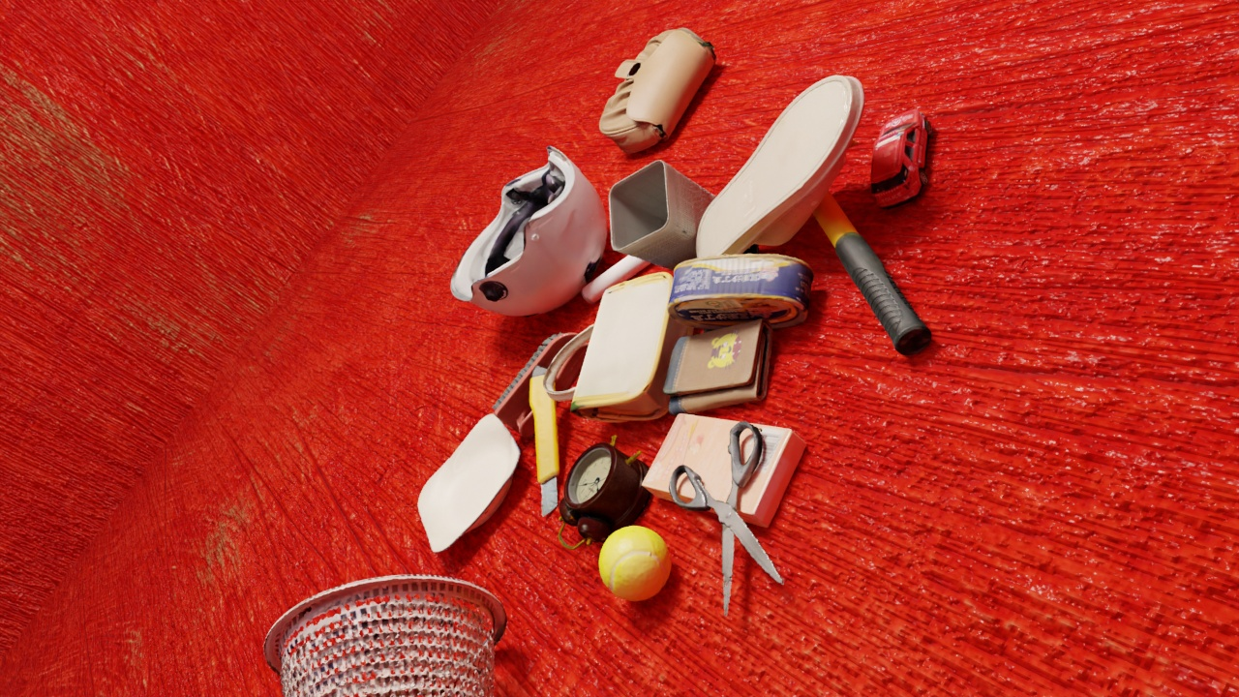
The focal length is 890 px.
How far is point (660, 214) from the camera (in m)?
1.01
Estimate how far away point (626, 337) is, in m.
0.98
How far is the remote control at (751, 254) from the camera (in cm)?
96.9
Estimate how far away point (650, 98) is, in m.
1.32
